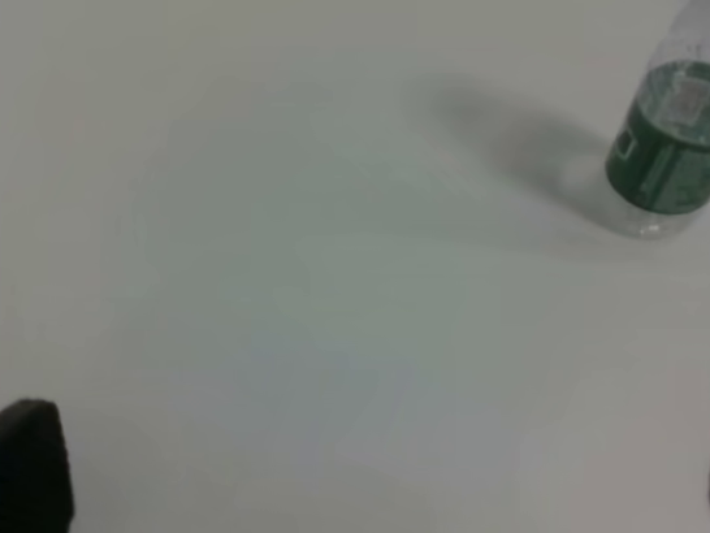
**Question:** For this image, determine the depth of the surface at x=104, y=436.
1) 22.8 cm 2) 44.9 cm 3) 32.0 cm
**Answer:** 3

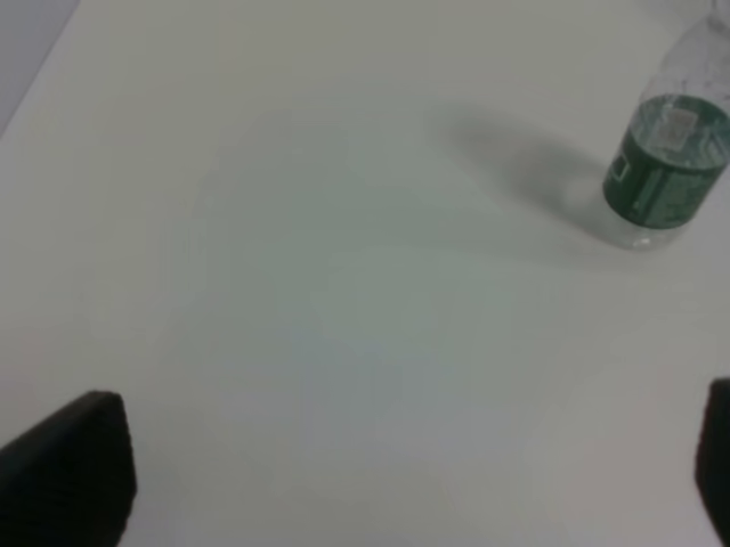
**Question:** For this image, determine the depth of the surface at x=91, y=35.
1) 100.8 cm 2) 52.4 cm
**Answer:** 2

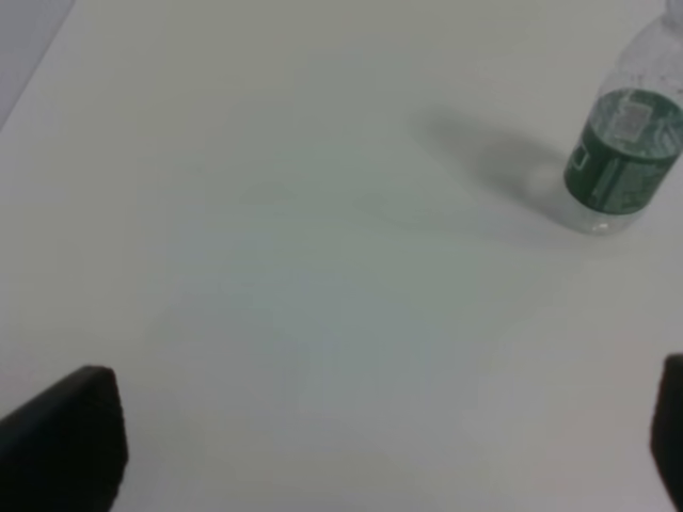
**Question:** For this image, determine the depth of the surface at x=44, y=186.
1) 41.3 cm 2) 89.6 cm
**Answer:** 1

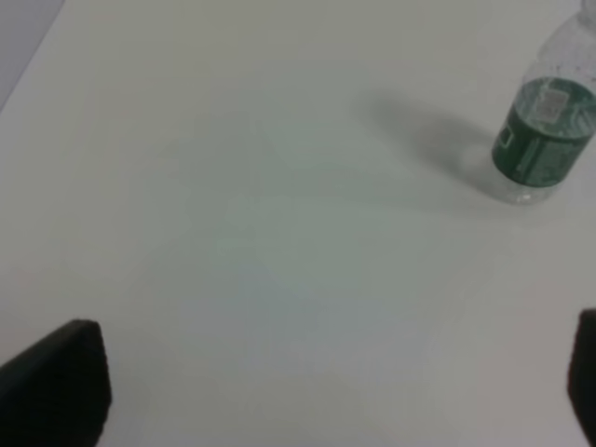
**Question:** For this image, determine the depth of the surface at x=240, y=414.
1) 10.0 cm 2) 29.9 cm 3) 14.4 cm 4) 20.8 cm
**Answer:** 2

